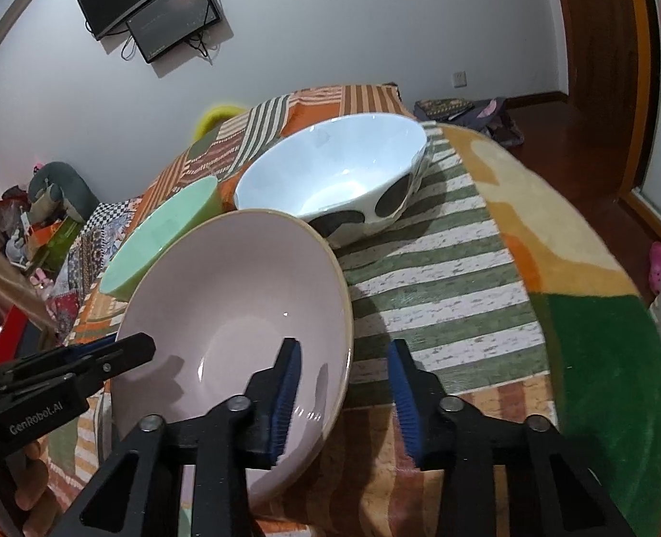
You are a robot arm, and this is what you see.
Give me the depth of the spot at (530, 316).
11.5 cm

how far is it the spot at (530, 316) to the spot at (181, 455)
14.9 cm

how much behind the spot at (360, 354) is the spot at (138, 128)
101.9 cm

What depth would a depth sensor at the camera report for the spot at (578, 416)?
8.6 cm

farther from camera: the spot at (112, 352) or the spot at (533, 336)?
the spot at (112, 352)

Checking: how far is the spot at (138, 128) from the spot at (112, 352)?
155.2 cm

how far is it the spot at (578, 416) to the spot at (360, 354)
11.5 cm

